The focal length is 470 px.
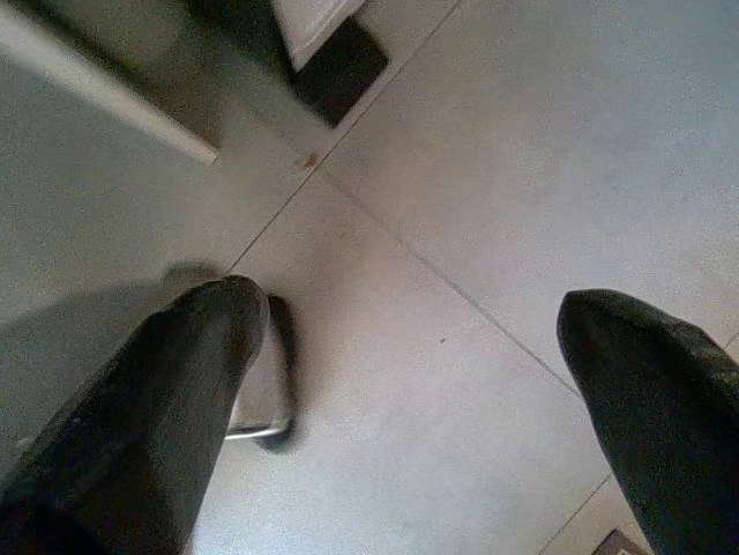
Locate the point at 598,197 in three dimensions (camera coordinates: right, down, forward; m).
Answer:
(0.290, -0.096, 0.596)

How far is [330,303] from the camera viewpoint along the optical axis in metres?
0.597

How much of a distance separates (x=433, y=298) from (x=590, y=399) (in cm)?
51.1

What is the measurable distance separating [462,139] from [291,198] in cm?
22.7

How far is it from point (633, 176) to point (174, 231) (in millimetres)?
584

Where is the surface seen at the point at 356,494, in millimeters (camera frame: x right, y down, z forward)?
(-18, 287, 612)

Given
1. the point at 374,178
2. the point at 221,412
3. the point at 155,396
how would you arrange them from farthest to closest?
the point at 374,178 → the point at 221,412 → the point at 155,396

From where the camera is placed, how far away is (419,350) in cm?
60.3

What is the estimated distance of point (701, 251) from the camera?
602mm

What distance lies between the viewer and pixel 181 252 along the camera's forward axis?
596 mm

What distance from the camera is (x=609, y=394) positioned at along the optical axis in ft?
0.277

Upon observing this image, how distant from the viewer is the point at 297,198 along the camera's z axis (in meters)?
0.587

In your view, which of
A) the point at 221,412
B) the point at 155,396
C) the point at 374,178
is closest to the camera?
the point at 155,396

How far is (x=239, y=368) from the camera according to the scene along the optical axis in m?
0.091

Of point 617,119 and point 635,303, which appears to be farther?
point 617,119

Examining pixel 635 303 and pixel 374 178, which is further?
pixel 374 178

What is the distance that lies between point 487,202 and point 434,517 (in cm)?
41.1

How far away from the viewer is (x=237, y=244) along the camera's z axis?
598 mm

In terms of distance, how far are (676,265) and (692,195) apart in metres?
0.089

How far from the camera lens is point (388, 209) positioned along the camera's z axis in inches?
23.31

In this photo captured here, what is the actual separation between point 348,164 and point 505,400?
35.9cm

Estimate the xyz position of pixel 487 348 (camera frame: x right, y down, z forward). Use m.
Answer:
(0.150, 0.096, 0.601)

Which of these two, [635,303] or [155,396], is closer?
[155,396]
